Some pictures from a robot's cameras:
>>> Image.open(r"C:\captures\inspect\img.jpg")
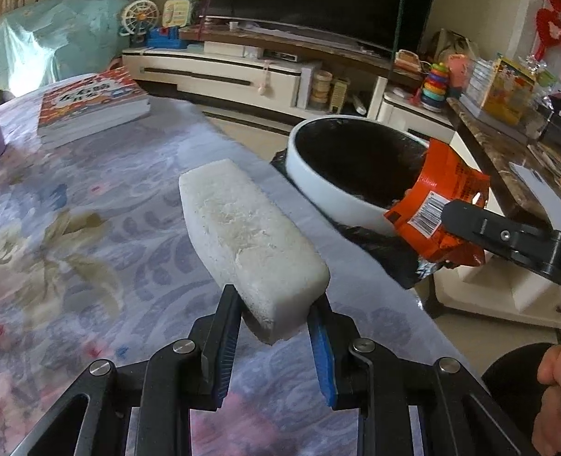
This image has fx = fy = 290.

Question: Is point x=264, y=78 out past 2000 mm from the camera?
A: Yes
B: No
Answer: B

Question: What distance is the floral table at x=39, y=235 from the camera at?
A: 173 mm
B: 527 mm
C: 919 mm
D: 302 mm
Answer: A

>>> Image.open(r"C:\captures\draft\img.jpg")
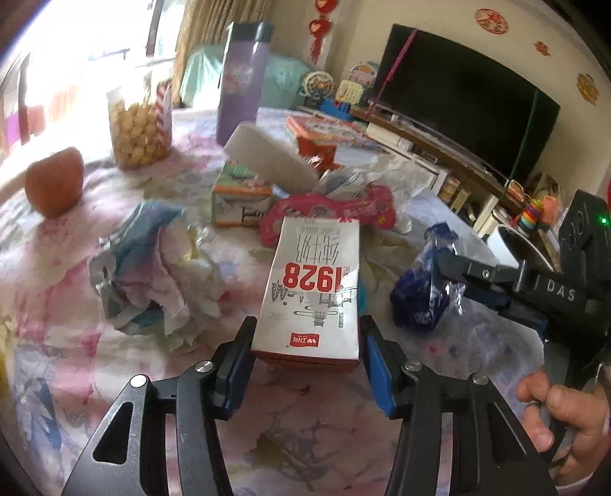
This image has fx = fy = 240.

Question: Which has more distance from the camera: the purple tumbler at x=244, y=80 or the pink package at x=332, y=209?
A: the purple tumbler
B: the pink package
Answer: A

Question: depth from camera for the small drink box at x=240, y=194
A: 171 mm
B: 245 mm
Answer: A

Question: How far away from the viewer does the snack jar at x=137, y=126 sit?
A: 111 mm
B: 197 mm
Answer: B

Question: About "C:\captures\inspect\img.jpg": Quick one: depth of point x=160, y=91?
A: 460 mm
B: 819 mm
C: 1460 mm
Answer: C

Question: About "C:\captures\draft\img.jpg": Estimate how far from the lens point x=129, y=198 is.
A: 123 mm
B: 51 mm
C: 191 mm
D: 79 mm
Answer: C

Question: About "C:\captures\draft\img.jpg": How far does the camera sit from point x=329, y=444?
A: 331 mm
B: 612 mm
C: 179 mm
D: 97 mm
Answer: D

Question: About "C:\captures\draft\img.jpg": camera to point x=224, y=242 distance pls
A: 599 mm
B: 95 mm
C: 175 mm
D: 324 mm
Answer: C

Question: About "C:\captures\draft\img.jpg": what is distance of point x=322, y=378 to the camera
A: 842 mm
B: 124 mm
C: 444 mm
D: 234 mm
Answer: B

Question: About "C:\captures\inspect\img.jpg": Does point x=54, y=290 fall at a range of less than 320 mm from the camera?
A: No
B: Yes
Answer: B

